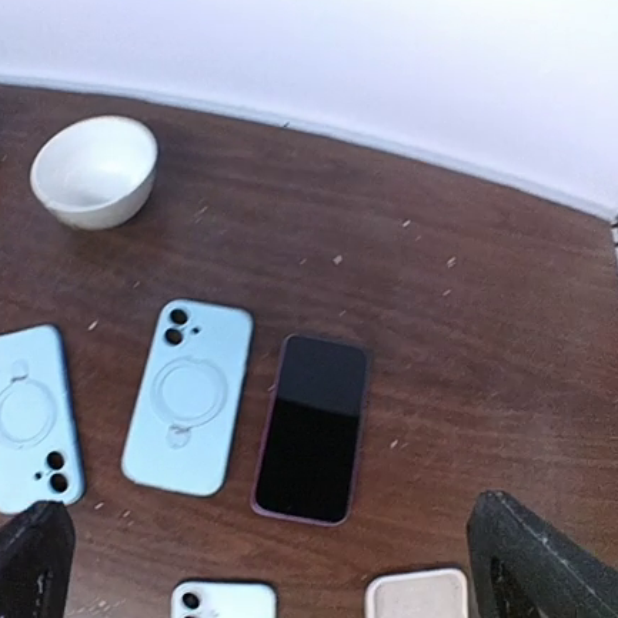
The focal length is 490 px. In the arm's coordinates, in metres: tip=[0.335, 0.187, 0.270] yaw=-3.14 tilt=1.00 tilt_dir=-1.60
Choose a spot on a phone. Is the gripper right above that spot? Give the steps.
Phone: at (307, 464)
Spot straight below the gripper: (258, 548)
Gap right in the image ~ 0.036 m
Gap up in the image ~ 0.062 m
Image right, in the arm's axes = (cos(yaw), sin(yaw)) = (cos(-3.14), sin(-3.14)) = (-1.000, -0.002)
Image up, in the arm's axes = (-sin(yaw), cos(yaw)) = (0.002, -1.000)
Move = gap right * image right + gap up * image up = 0.036 * (-1.000, -0.002) + 0.062 * (0.002, -1.000) = (-0.036, -0.062) m
Goal = tip + move = (0.335, 0.187) + (-0.036, -0.062) = (0.299, 0.125) m
Distance to move = sqrt((-0.036)**2 + (-0.062)**2) = 0.072 m
Lined up (within 0.02 m)? 0.072 >= 0.02, so no
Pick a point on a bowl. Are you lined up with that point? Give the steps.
Bowl: at (92, 174)
Spot straight below the gripper: (258, 548)
Gap right in the image ~ -0.161 m
Gap up in the image ~ 0.323 m
Image right, in the arm's axes = (cos(yaw), sin(yaw)) = (cos(-3.14), sin(-3.14)) = (-1.000, -0.002)
Image up, in the arm's axes = (-sin(yaw), cos(yaw)) = (0.002, -1.000)
Move = gap right * image right + gap up * image up = -0.161 * (-1.000, -0.002) + 0.323 * (0.002, -1.000) = (0.162, -0.323) m
Goal = tip + move = (0.335, 0.187) + (0.162, -0.323) = (0.497, -0.136) m
Distance to move = sqrt(0.162**2 + (-0.323)**2) = 0.361 m
Lined up (within 0.02 m)? 0.361 >= 0.02, so no
